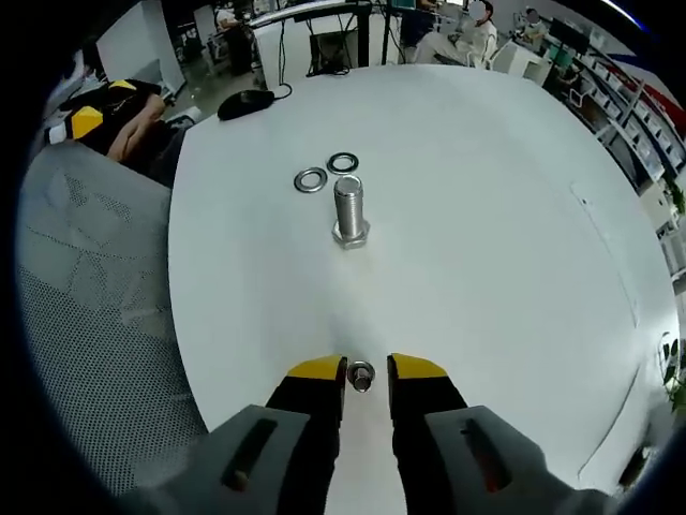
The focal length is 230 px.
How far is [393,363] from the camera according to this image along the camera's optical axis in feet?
0.327

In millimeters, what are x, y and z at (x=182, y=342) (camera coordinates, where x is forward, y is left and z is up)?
(156, 164, -81)

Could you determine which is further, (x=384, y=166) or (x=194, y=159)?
(x=194, y=159)

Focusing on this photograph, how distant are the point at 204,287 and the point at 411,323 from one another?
18.9 cm

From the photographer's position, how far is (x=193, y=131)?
0.302 metres

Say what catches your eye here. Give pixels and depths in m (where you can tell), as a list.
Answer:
- washer (361,376)
- upright threaded stud (348,209): 0.153 m
- white bench (482,236): 0.198 m

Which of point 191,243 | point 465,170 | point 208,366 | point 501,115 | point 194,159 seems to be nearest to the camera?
point 208,366

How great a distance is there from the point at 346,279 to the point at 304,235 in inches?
2.21

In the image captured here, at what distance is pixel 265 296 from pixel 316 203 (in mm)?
100

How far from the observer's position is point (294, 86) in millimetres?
340

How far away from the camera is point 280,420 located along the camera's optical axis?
0.185ft

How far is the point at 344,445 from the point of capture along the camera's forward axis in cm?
12.7

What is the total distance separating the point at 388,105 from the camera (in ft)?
0.970

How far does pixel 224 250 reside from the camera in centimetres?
19.4

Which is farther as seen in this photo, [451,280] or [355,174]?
[355,174]

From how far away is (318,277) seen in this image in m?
0.183

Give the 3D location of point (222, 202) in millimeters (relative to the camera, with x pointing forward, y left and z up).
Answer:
(220, 152, 62)

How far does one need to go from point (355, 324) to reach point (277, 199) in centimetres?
14.6
